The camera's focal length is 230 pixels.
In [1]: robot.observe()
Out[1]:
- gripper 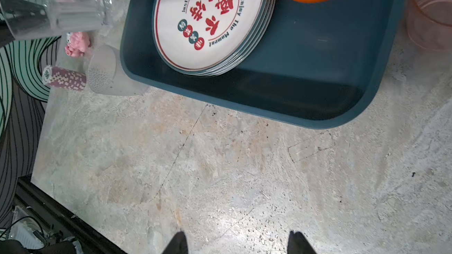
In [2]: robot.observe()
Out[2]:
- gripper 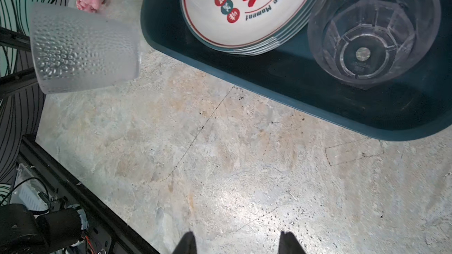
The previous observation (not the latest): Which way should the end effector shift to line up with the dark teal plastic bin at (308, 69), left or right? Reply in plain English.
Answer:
Relative to the gripper, the dark teal plastic bin at (308, 69) is on the right.
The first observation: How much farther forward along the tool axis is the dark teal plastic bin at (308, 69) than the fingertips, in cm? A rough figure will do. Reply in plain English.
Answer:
For the fingertips to be even with the dark teal plastic bin at (308, 69), the arm must advance 22 cm.
